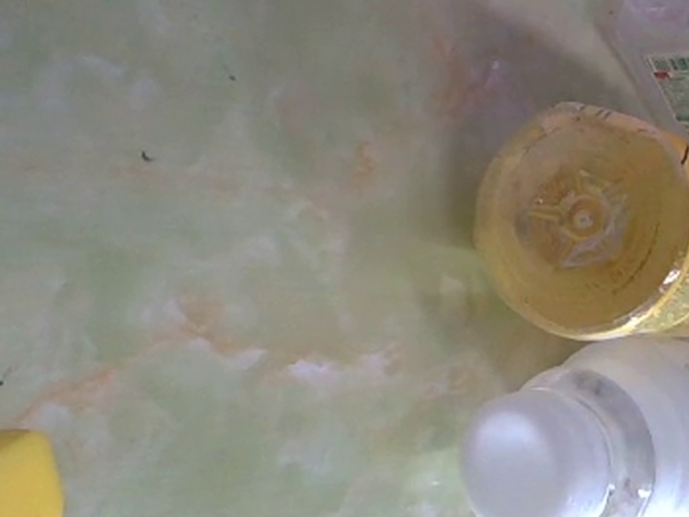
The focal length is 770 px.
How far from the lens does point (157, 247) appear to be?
178 mm

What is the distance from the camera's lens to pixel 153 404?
18.0cm

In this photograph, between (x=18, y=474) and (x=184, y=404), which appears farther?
(x=184, y=404)

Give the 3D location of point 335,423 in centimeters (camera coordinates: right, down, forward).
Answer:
(-0.2, 4.5, 21.6)

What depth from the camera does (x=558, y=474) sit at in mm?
203

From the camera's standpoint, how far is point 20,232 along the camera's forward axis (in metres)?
0.16

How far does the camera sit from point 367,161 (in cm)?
21.8

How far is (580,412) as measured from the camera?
214 millimetres

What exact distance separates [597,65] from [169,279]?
0.20 m

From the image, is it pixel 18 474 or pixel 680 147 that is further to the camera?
pixel 680 147

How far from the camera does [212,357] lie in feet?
0.62

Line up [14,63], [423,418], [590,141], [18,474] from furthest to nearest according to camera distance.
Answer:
[423,418] → [590,141] → [14,63] → [18,474]

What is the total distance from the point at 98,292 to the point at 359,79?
0.09 meters

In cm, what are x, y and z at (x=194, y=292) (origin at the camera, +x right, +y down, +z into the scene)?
(-3.4, 0.8, 18.5)

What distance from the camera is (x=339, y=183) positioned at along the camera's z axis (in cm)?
21.2

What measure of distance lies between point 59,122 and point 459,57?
0.13m

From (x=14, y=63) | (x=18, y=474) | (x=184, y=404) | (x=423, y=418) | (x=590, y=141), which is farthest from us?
(x=423, y=418)

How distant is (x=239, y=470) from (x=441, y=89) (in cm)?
12.5

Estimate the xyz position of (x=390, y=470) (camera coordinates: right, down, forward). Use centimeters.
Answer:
(1.4, 6.2, 23.1)

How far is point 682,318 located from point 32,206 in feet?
0.56

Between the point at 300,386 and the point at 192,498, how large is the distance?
37 millimetres

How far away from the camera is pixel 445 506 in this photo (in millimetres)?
248

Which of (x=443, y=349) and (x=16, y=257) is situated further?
(x=443, y=349)
